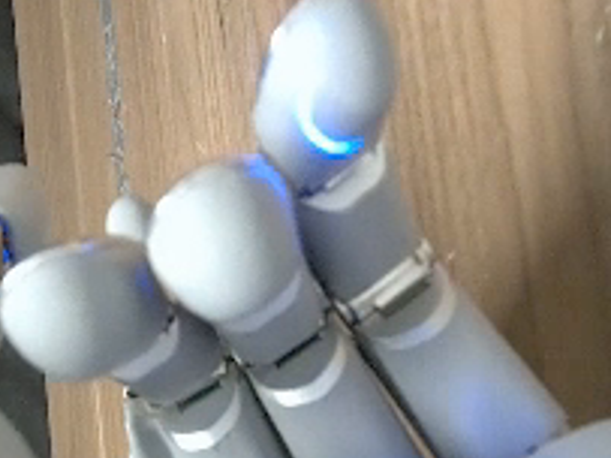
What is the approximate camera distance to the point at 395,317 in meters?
0.093

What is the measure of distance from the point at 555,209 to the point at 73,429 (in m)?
0.437

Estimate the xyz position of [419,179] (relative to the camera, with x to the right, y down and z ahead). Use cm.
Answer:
(2.9, -1.0, 19.1)

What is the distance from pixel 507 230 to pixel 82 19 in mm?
373

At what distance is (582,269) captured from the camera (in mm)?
151

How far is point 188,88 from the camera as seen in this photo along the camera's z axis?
0.315m

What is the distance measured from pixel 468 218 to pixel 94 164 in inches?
12.59

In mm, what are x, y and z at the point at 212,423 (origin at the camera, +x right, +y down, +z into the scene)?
(-13, 24, 88)

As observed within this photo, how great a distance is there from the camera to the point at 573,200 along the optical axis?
15.4cm

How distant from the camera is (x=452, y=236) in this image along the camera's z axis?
0.180 meters

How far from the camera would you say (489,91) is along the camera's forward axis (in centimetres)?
17.5

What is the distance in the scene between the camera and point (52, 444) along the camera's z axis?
56.4 cm

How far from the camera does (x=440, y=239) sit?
18.2cm

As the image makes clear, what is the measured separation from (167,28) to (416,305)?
27.6cm

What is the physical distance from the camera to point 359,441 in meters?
0.088

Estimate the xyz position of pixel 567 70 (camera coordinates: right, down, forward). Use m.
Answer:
(0.052, -0.028, 0.158)
